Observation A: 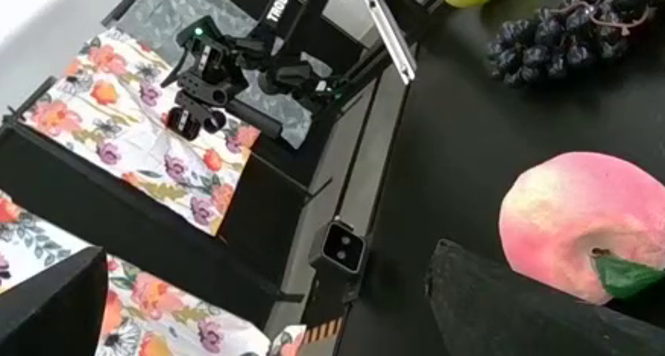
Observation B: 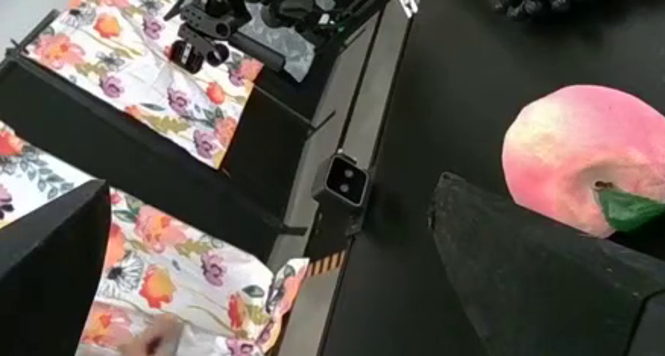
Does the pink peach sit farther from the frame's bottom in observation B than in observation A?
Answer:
yes
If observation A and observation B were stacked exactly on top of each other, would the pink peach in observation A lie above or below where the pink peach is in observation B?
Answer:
below
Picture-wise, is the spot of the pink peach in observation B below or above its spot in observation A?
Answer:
above
